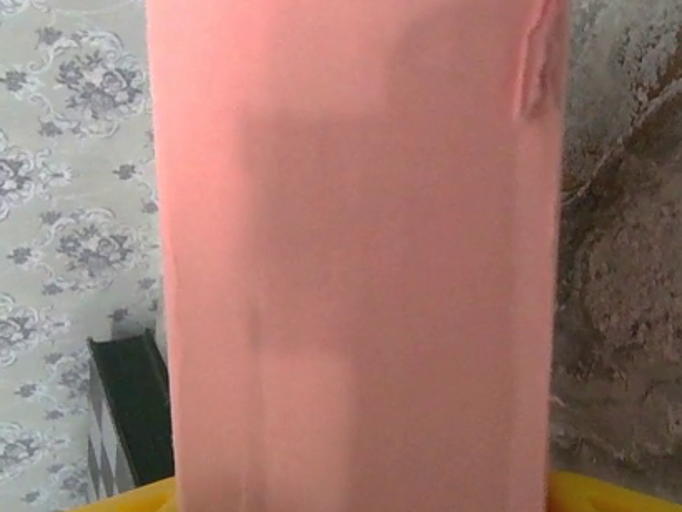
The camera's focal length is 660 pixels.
Operator: Estimate the distance from the camera to the spot at (679, 230).
a. 5 inches b. 3 inches c. 2 inches
Robot: a
Operator: Give the 3D distance separating the spot at (528, 423) and the spot at (47, 275).
a. 11 inches b. 47 inches c. 17 inches d. 29 inches
Robot: c
Operator: Guess how far the spot at (47, 275) is from the lens.
a. 12 inches b. 26 inches c. 18 inches d. 39 inches
Robot: c
Operator: From this vantage point, how far off is the spot at (128, 128)?
a. 64 inches b. 33 inches c. 17 inches d. 126 inches
Robot: c
Operator: what is distance between the spot at (263, 291) and the spot at (679, 230)
a. 4 inches b. 2 inches c. 8 inches d. 1 inch
Robot: a
Operator: Is the spot at (528, 423) in excess of 4 inches from the lens?
a. No b. Yes
Robot: a
